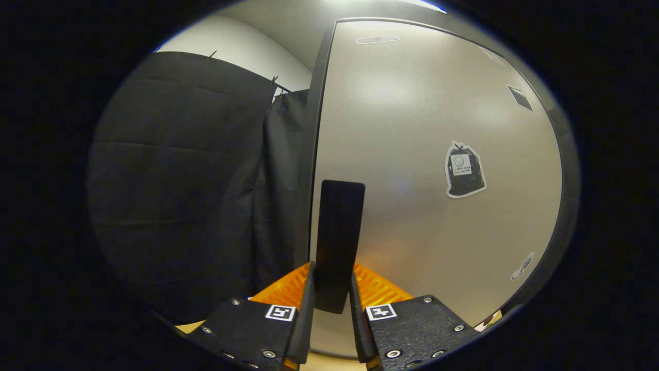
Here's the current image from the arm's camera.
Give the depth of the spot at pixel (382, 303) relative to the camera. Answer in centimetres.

6.6

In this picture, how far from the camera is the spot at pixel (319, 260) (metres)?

0.115

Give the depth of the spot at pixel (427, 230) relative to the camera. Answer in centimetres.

12.6

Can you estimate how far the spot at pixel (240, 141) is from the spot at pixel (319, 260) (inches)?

23.1

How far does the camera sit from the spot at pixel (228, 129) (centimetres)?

50.2

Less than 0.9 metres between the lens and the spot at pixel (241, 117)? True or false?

true

